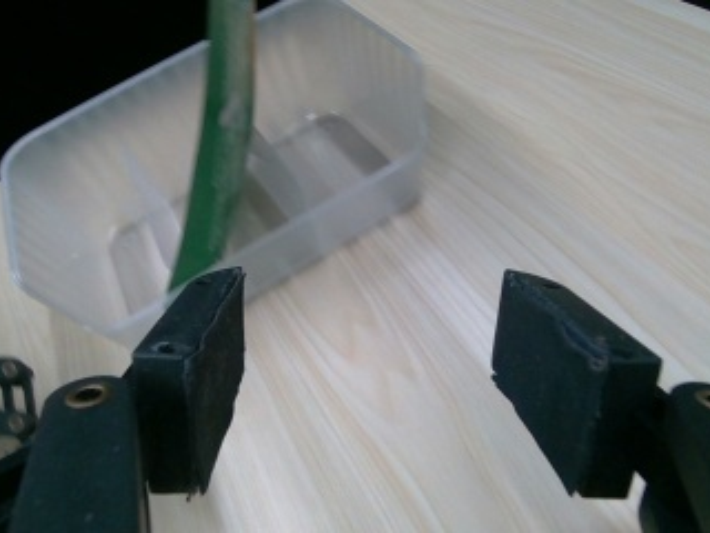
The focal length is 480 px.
Is the surface at (371, 116) further back in the scene than the surface at (555, 214)? Reply YES or NO.
YES
Quick one: depth of the tub at (278, 180)? (in cm)
35.7
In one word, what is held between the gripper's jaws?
Nothing
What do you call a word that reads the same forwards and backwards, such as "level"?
A word that reads the same in both directions is called a palindrome.
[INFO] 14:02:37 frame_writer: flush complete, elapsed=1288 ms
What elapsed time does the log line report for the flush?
The log line reports an elapsed time of 1288 ms.
Can you see whether the surface at (58, 420) or the surface at (487, 163) is farther from the camera?
surface at (487, 163)
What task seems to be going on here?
Moving an item into or out of a plastic container
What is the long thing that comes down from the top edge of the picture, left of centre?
It is a slightly curved, green, strip-like object.
